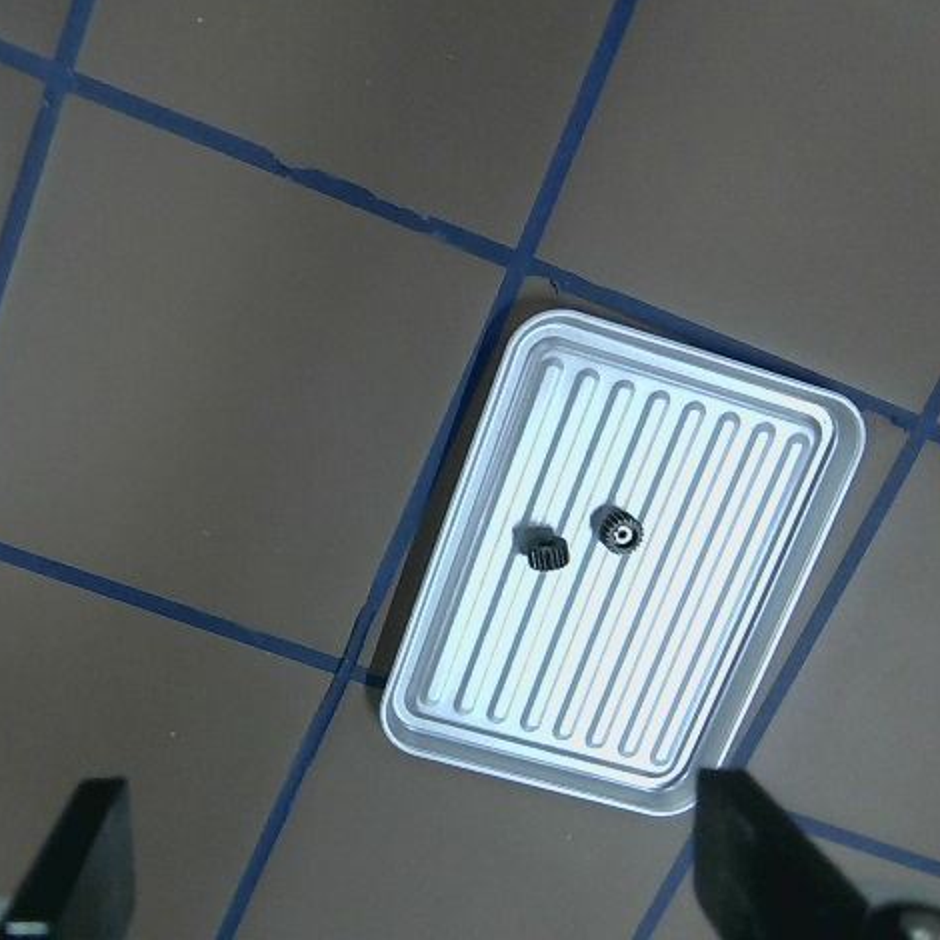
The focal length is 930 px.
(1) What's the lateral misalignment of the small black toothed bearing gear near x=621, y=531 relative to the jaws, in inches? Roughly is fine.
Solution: The side-to-side move that centers the gripper on the small black toothed bearing gear near x=621, y=531 is 5 in to the right.
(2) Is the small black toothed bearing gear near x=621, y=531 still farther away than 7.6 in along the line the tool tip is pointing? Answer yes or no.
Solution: Yes.
